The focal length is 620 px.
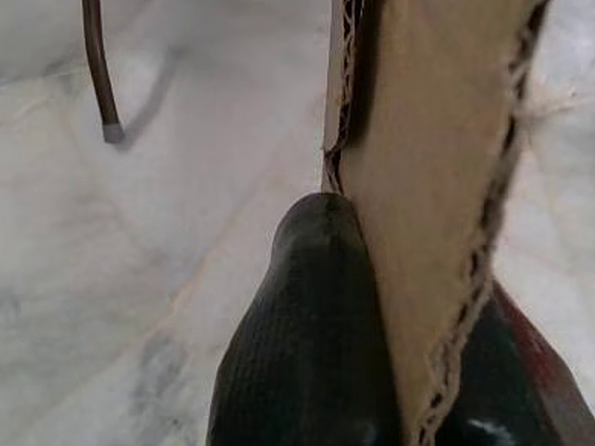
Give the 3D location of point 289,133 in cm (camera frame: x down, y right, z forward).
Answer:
(-10.9, -1.0, 73.8)

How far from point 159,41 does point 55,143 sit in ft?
0.635

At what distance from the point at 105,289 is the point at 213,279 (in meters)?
0.136

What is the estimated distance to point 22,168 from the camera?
0.797 meters

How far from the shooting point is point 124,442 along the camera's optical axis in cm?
69.1

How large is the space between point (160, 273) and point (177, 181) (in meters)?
0.112

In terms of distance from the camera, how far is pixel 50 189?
78.1cm

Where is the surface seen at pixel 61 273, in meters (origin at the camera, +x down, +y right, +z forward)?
(0.062, -0.291, 0.750)

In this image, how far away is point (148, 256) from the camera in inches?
28.81

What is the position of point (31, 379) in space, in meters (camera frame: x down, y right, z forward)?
(0.184, -0.315, 0.728)

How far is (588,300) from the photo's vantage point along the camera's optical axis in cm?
63.5

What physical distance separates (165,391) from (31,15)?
558 mm

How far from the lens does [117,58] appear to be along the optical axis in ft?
2.642

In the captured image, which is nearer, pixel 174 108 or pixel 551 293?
pixel 551 293

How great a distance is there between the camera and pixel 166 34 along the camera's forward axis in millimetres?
803

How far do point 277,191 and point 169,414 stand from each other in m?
0.274

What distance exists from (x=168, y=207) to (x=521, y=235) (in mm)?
400

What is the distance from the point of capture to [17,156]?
31.62 inches

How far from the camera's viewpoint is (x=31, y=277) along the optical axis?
757mm
